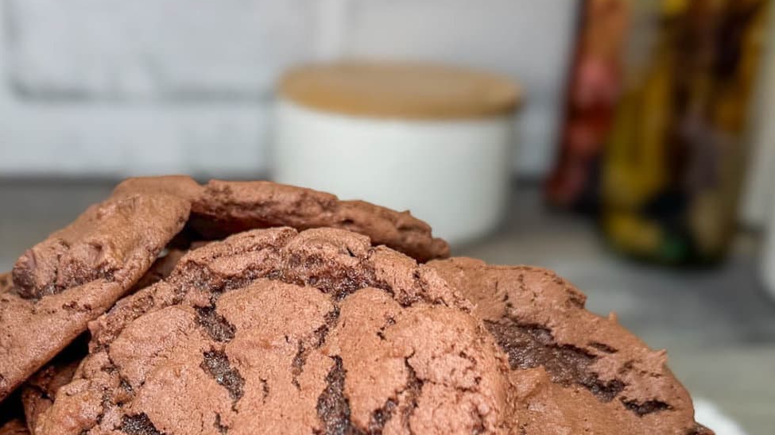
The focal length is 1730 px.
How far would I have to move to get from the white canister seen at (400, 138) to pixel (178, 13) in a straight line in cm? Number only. 15.2
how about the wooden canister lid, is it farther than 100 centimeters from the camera No
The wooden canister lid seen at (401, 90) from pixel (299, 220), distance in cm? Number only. 25.2
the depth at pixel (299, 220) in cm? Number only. 48.0
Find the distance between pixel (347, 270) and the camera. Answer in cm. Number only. 46.3
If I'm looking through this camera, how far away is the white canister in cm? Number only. 70.5
